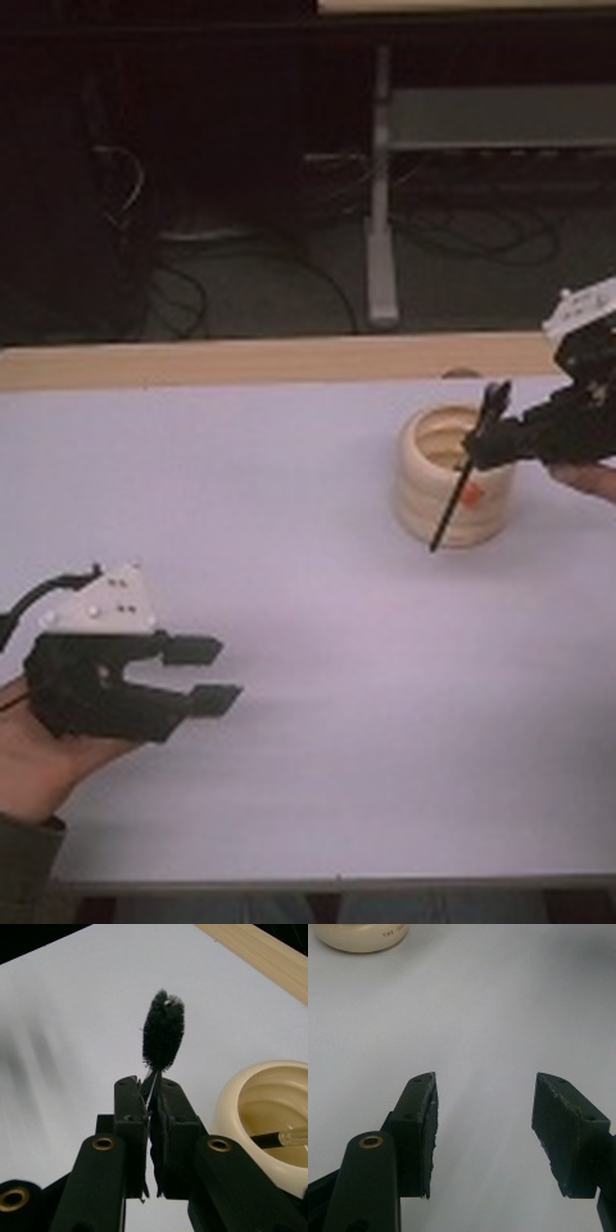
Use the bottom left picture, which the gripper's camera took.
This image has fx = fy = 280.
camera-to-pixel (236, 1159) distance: 6.7 cm
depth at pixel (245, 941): 50.7 cm
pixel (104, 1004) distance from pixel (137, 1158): 37.8 cm
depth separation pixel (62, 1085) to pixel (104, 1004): 7.2 cm
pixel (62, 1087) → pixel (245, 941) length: 40.4 cm
